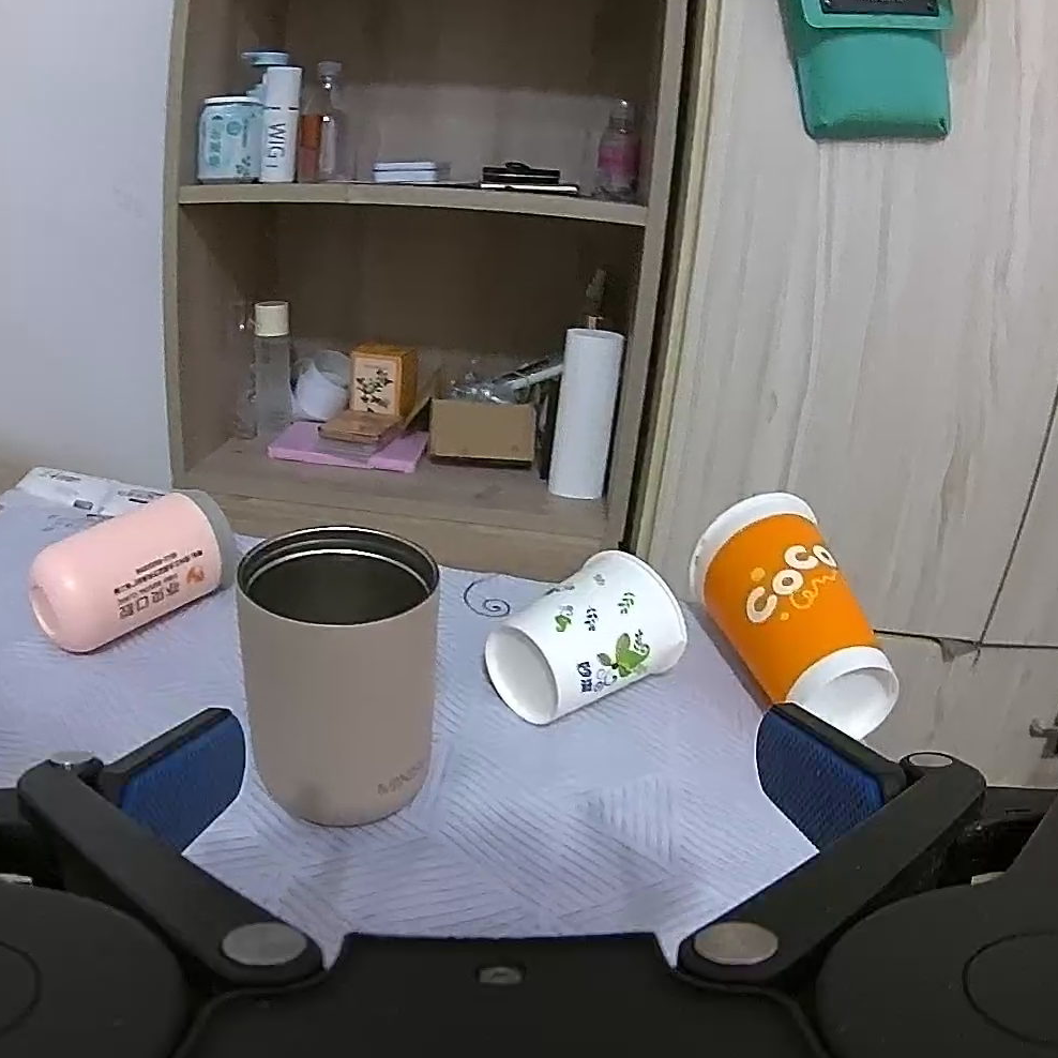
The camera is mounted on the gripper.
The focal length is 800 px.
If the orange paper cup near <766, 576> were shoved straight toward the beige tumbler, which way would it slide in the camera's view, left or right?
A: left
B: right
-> A
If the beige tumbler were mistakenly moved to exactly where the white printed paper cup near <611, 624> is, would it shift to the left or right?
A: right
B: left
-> A
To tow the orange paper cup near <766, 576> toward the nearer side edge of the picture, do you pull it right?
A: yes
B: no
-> A
